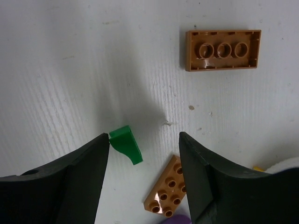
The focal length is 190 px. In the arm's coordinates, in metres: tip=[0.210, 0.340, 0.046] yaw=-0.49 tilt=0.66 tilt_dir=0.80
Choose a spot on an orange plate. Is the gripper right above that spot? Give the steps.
Orange plate: pixel (167, 189)
Going straight down, the gripper lands at: (139, 128)
Offset right in the picture ≈ 0.025 m
Offset up in the picture ≈ -0.062 m
Picture right, in the arm's axes = (cos(yaw), sin(yaw)) = (cos(-0.49), sin(-0.49)) = (0.882, -0.471)
Picture up, in the arm's axes = (-sin(yaw), cos(yaw)) = (0.471, 0.882)
Move = offset right * picture right + offset up * picture up = 0.025 * (0.882, -0.471) + (-0.062) * (0.471, 0.882) = (-0.007, -0.066) m
Target = tip + move = (0.210, 0.340) + (-0.007, -0.066) = (0.203, 0.274) m
Length of the move = sqrt((-0.007)^2 + (-0.066)^2) = 0.066 m
Lined up (within 0.02 m)? 0.066 >= 0.02, so no
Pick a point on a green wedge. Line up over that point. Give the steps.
Green wedge: pixel (124, 145)
Going straight down, the gripper lands at: (139, 128)
Offset right in the picture ≈ -0.015 m
Offset up in the picture ≈ -0.009 m
Picture right, in the arm's axes = (cos(yaw), sin(yaw)) = (cos(-0.49), sin(-0.49)) = (0.882, -0.471)
Picture up, in the arm's axes = (-sin(yaw), cos(yaw)) = (0.471, 0.882)
Move = offset right * picture right + offset up * picture up = -0.015 * (0.882, -0.471) + (-0.009) * (0.471, 0.882) = (-0.017, -0.001) m
Target = tip + move = (0.210, 0.340) + (-0.017, -0.001) = (0.193, 0.339) m
Length of the move = sqrt((-0.017)^2 + (-0.001)^2) = 0.017 m
Lined up before moving (within 0.02 m)? 0.017 < 0.02, so yes
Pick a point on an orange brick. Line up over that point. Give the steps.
Orange brick: pixel (223, 49)
Going straight down, the gripper lands at: (139, 128)
Offset right in the picture ≈ 0.071 m
Offset up in the picture ≈ 0.069 m
Picture right, in the arm's axes = (cos(yaw), sin(yaw)) = (cos(-0.49), sin(-0.49)) = (0.882, -0.471)
Picture up, in the arm's axes = (-sin(yaw), cos(yaw)) = (0.471, 0.882)
Move = offset right * picture right + offset up * picture up = 0.071 * (0.882, -0.471) + 0.069 * (0.471, 0.882) = (0.095, 0.027) m
Target = tip + move = (0.210, 0.340) + (0.095, 0.027) = (0.305, 0.367) m
Length of the move = sqrt(0.095^2 + 0.027^2) = 0.099 m
Lined up before moving (within 0.02 m)? 0.099 >= 0.02, so no
